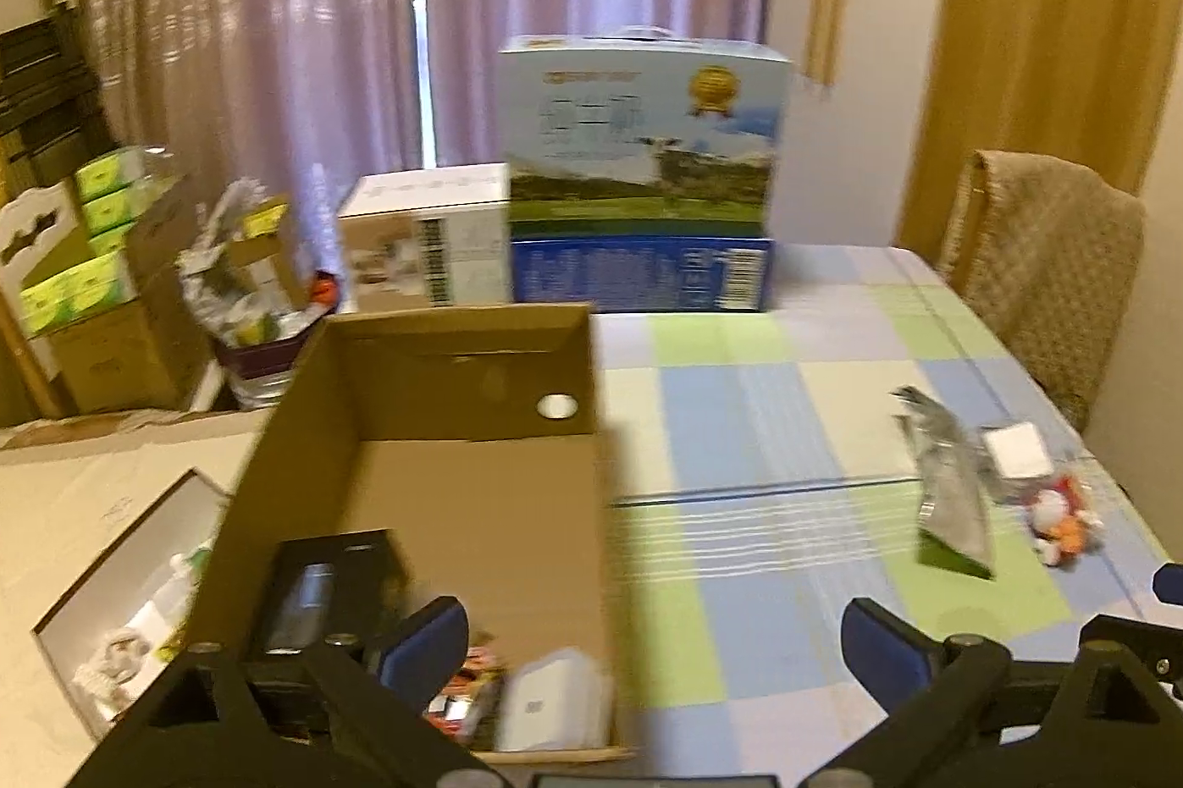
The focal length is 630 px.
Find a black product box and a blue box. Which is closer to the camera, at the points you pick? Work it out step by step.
Black product box: at (336, 589), depth ≈ 31.6 cm
Blue box: at (610, 272), depth ≈ 65.2 cm
Compare the depths: 31.6 < 65.2
Answer: black product box
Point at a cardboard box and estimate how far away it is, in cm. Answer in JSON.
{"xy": [407, 425], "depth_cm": 50.5}
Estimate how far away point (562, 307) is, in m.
0.447
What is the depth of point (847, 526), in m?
0.479
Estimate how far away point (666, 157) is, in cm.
57.3
